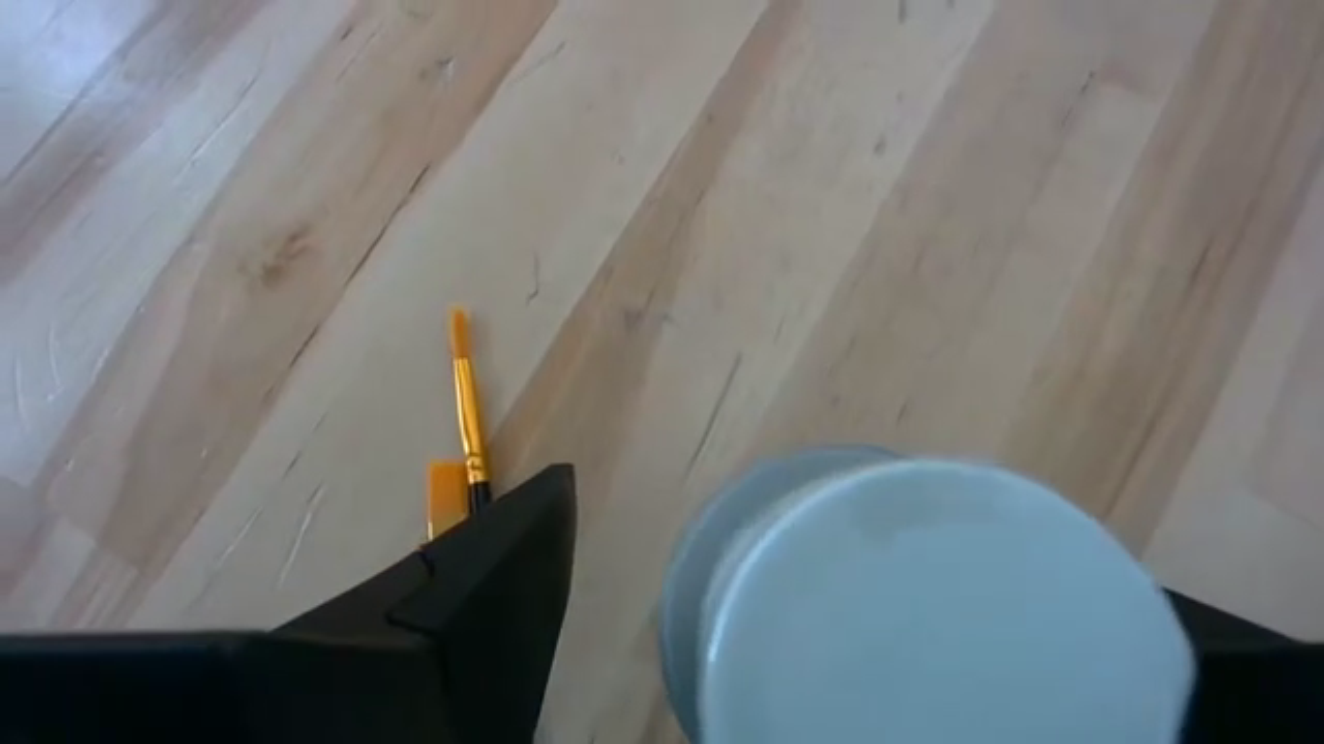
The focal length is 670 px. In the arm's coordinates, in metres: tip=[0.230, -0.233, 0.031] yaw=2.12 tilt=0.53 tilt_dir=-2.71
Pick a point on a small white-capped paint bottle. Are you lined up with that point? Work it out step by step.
Small white-capped paint bottle: pixel (923, 600)
Where the gripper would land: (710, 495)
Error right in the image ≈ 0.007 m
Error up in the image ≈ -0.009 m
Image right, in the arm's axes = (cos(yaw), sin(yaw)) = (cos(2.12), sin(2.12)) = (-0.522, 0.853)
Image up, in the arm's axes = (-sin(yaw), cos(yaw)) = (-0.853, -0.522)
Move = error right × image right + error up × image up = 0.007 × (-0.522, 0.853) + (-0.009) × (-0.853, -0.522) = (0.004, 0.011) m
Goal = tip + move = (0.230, -0.233) + (0.004, 0.011) = (0.234, -0.222) m
Length of the move = √(0.004² + 0.011²) = 0.012 m
Lined up (within 0.02 m)? 0.012 < 0.02, so yes
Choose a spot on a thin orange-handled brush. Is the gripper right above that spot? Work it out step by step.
Thin orange-handled brush: pixel (464, 422)
Where the gripper would land: (710, 495)
Error right in the image ≈ -0.049 m
Error up in the image ≈ 0.015 m
Image right, in the arm's axes = (cos(yaw), sin(yaw)) = (cos(2.12), sin(2.12)) = (-0.522, 0.853)
Image up, in the arm's axes = (-sin(yaw), cos(yaw)) = (-0.853, -0.522)
Move = error right × image right + error up × image up = -0.049 × (-0.522, 0.853) + 0.015 × (-0.853, -0.522) = (0.013, -0.050) m
Goal = tip + move = (0.230, -0.233) + (0.013, -0.050) = (0.243, -0.283) m
Length of the move = √(0.013² + (-0.050)²) = 0.052 m
Lined up (within 0.02 m)? 0.052 ≥ 0.02, so no
